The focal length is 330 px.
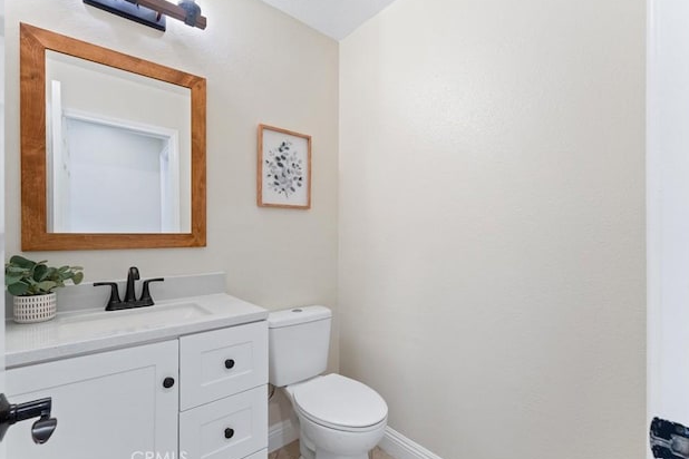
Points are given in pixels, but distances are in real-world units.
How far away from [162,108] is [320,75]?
3.14 feet

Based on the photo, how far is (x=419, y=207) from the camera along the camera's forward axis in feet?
5.42

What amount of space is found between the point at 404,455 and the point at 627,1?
2076 mm

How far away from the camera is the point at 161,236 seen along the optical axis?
1.45m

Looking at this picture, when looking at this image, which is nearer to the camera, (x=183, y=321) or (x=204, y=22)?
(x=183, y=321)

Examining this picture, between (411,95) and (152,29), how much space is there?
122cm

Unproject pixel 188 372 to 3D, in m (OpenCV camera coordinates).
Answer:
(-0.52, 0.48, 1.10)

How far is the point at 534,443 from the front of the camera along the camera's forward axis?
125cm

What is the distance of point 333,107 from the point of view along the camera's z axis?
2089 mm

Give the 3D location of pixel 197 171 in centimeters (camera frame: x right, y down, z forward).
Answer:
(-69, -28, 154)

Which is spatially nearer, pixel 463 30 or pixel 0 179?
pixel 0 179

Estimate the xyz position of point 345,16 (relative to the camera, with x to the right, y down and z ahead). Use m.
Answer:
(0.00, -1.22, 1.87)

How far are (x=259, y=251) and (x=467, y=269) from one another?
1.06 meters

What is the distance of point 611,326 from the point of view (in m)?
1.07

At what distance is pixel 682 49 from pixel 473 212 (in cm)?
100

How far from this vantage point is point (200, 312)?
1304mm

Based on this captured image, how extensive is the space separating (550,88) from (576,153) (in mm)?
265

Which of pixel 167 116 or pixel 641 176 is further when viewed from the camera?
pixel 167 116

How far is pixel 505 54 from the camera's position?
1.33 m

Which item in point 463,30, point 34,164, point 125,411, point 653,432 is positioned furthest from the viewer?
point 463,30

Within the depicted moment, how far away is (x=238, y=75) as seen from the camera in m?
1.67

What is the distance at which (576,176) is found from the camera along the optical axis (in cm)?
115

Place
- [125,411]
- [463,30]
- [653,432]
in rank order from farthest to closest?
1. [463,30]
2. [125,411]
3. [653,432]
